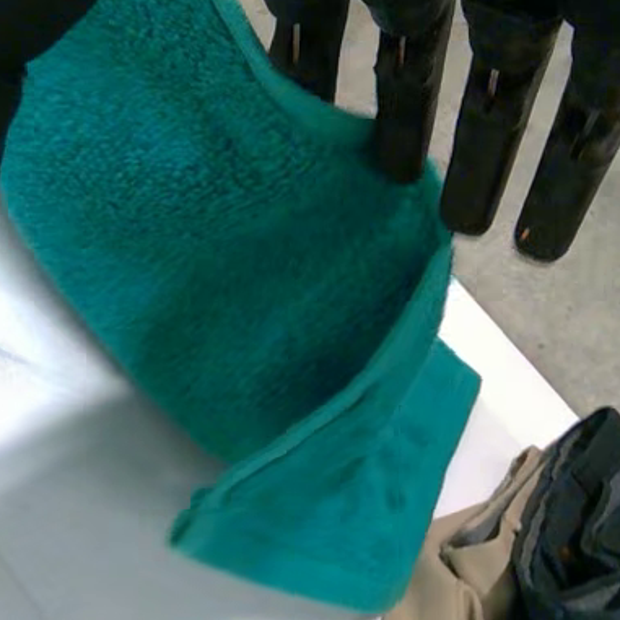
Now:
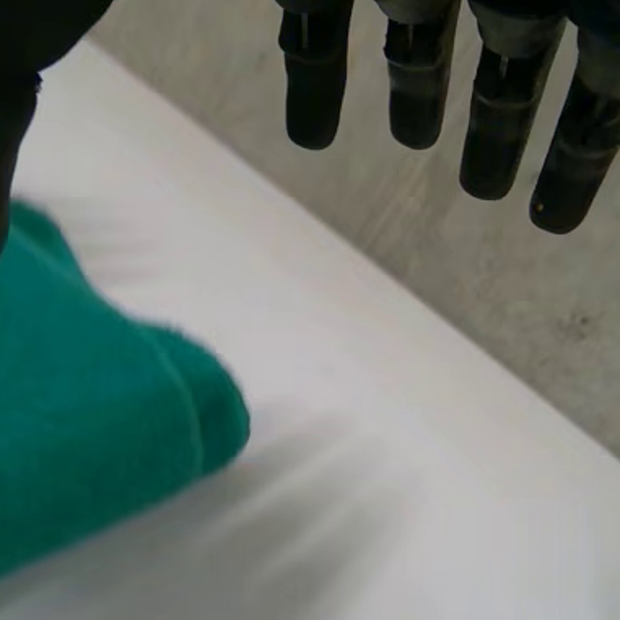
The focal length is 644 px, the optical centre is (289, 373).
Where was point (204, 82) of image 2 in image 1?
out of view
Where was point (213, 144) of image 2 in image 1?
out of view
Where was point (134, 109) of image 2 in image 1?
out of view
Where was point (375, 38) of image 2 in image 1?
out of view
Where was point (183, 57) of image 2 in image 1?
out of view
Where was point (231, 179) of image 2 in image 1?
out of view
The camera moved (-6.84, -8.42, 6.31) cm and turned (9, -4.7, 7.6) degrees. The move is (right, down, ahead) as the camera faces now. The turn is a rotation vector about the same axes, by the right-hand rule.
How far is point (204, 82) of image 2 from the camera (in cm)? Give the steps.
Same point in image 1: out of view, so can't triangulate
Depth by eye ≈ 71.8 cm
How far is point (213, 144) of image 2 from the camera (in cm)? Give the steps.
Same point in image 1: out of view, so can't triangulate
Depth by eye ≈ 70.7 cm
